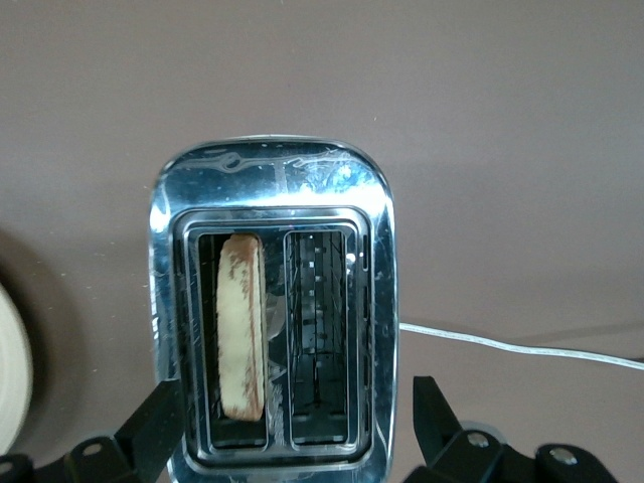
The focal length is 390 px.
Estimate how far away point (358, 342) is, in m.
0.247
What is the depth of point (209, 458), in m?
0.247
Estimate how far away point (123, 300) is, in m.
0.411
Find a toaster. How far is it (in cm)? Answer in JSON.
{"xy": [312, 196], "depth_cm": 22.8}
